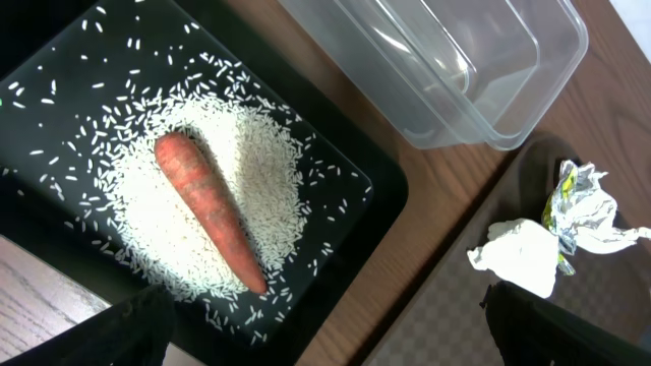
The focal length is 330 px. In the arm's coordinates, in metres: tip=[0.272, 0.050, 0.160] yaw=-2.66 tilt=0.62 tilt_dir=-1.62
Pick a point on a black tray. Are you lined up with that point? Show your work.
Black tray: pixel (33, 212)
Where the gripper would land if lowered straight down: (251, 241)
Gap right in the image ≈ -0.138 m
Gap up in the image ≈ 0.021 m
Image right, in the arm's axes = (cos(yaw), sin(yaw)) = (cos(-2.66), sin(-2.66)) = (-0.886, -0.463)
Image up, in the arm's axes = (-sin(yaw), cos(yaw)) = (0.463, -0.886)
Move = gap right * image right + gap up * image up = -0.138 * (-0.886, -0.463) + 0.021 * (0.463, -0.886) = (0.132, 0.045) m
Target = tip + move = (0.272, 0.050) + (0.132, 0.045) = (0.404, 0.095) m
Distance to move = sqrt(0.132^2 + 0.045^2) = 0.139 m
Lined up (within 0.02 m)? 0.139 >= 0.02, so no
